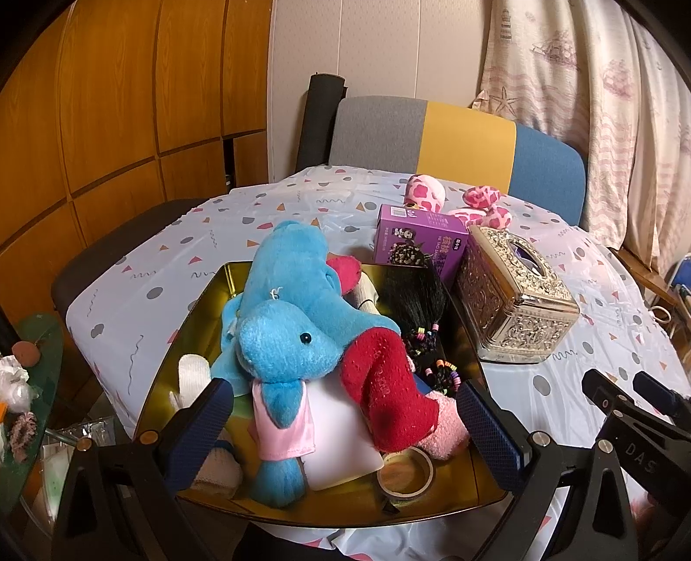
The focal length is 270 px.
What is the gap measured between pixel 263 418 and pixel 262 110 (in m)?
1.53

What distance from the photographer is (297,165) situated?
119.7 cm

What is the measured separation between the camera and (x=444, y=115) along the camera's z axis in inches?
33.64

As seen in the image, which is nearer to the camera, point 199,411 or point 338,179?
point 199,411

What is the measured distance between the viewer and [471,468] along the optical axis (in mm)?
168

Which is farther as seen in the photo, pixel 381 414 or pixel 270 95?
pixel 270 95

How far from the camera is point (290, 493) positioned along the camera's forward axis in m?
0.14

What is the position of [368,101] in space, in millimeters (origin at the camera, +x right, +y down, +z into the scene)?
(95, -755, 943)

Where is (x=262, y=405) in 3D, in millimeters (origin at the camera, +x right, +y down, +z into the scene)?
(-53, 79, 152)

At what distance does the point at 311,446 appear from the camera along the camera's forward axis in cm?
15.6

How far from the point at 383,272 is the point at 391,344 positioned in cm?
16.3

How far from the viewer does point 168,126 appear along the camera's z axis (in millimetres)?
713

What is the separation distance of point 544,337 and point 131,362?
1.587 feet

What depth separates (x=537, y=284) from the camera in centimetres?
22.7

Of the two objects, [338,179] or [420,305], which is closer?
[420,305]

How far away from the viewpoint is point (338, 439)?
0.17 m

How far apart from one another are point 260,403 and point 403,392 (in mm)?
92
